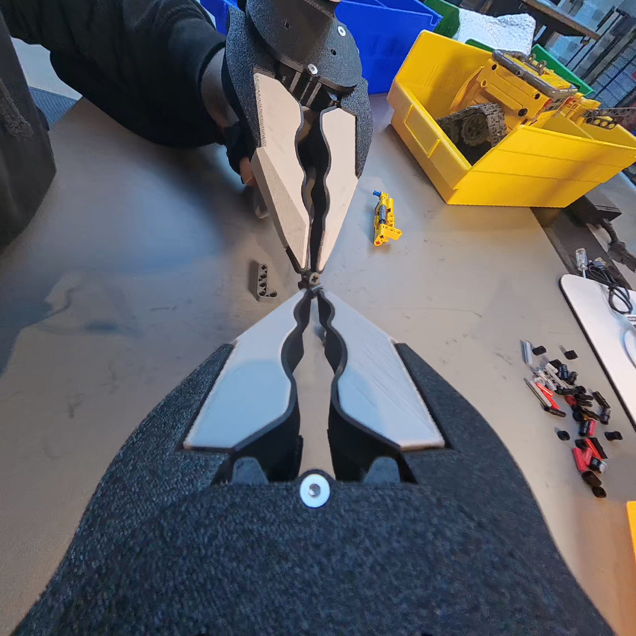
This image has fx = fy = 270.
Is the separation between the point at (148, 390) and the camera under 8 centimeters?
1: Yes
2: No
2: No

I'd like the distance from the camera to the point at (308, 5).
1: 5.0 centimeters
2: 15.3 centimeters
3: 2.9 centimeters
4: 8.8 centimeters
2: 15.3 centimeters

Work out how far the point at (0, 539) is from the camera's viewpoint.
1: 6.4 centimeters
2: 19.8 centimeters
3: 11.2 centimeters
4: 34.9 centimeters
3: 11.2 centimeters

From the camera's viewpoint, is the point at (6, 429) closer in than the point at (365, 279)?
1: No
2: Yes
2: Yes

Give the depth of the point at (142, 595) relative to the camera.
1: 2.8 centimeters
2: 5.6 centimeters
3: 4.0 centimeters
3: 4.0 centimeters

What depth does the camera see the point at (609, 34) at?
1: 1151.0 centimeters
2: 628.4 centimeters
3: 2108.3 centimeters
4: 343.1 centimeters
4: 343.1 centimeters

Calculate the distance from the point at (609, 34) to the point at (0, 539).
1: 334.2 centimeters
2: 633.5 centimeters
2: 633.5 centimeters

